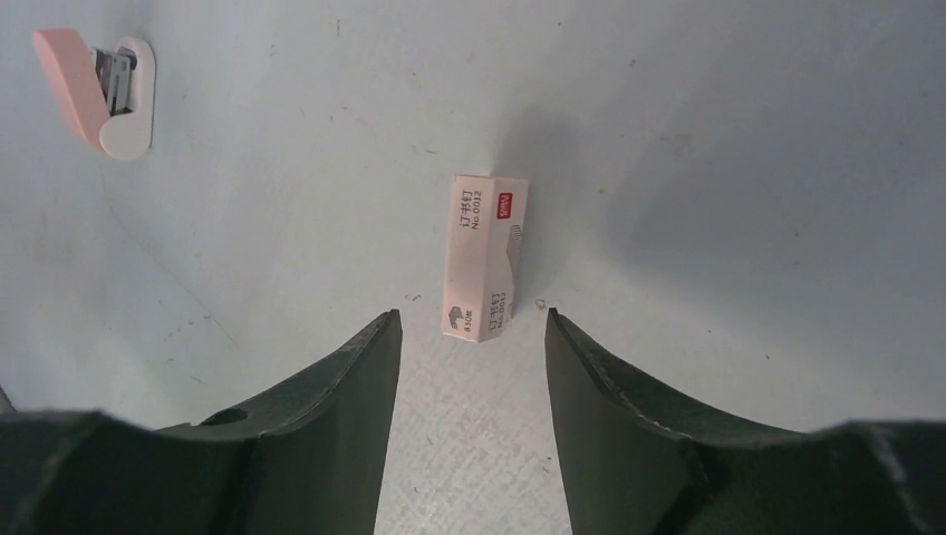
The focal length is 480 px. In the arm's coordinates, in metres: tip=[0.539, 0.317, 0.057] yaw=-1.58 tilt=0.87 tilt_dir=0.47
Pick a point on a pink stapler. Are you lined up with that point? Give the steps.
Pink stapler: pixel (99, 78)
Spot straight below the gripper: (487, 314)
Error right in the picture ≈ -0.241 m
Error up in the picture ≈ 0.104 m
Picture right, in the arm's axes = (cos(yaw), sin(yaw)) = (cos(-1.58), sin(-1.58)) = (-0.009, -1.000)
Picture up, in the arm's axes = (-sin(yaw), cos(yaw)) = (1.000, -0.009)
Move = error right × picture right + error up × picture up = -0.241 × (-0.009, -1.000) + 0.104 × (1.000, -0.009) = (0.106, 0.240) m
Target = tip + move = (0.539, 0.317) + (0.106, 0.240) = (0.645, 0.557) m
Distance to move = √(0.106² + 0.240²) = 0.262 m
Lined up (within 0.02 m)? 0.262 ≥ 0.02, so no
